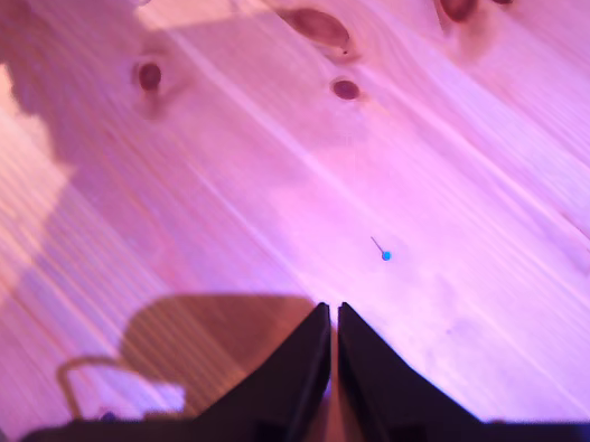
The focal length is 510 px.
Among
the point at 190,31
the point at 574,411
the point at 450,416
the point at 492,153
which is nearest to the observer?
the point at 450,416

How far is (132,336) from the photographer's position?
0.746 ft

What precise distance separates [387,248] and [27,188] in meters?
0.174

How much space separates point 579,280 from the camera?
230 millimetres

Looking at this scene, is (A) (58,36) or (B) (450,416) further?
(A) (58,36)

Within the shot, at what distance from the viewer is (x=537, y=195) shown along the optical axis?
24.3cm

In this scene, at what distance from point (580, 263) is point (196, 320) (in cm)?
17.9

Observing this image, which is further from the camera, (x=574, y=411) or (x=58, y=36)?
(x=58, y=36)

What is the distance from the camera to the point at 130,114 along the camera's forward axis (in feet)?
0.858

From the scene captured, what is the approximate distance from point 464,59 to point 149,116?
168mm

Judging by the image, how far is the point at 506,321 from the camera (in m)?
0.225

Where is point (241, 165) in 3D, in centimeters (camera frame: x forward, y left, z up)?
(25.2, 2.6, 2.8)

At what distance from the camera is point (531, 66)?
0.266m

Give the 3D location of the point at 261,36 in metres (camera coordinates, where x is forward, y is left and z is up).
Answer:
(0.275, 0.018, 0.100)

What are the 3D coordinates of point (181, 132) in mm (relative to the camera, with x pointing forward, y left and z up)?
(258, 57, 45)

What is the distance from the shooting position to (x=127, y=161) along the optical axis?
25.3 cm

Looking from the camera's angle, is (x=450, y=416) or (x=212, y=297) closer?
(x=450, y=416)

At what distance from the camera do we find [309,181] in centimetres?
24.8

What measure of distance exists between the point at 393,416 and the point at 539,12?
0.275 meters

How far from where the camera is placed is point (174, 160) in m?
0.253

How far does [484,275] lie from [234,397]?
176mm

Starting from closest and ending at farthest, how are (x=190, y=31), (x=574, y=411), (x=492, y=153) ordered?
1. (x=574, y=411)
2. (x=492, y=153)
3. (x=190, y=31)

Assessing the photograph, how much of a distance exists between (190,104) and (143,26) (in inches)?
2.19
